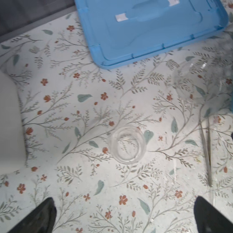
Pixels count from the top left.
the thin rods seen at (209, 171) L/R of the gripper:
right
the thin rods seen at (209, 171) forward distance from tips along the gripper's axis (cm):
14.1
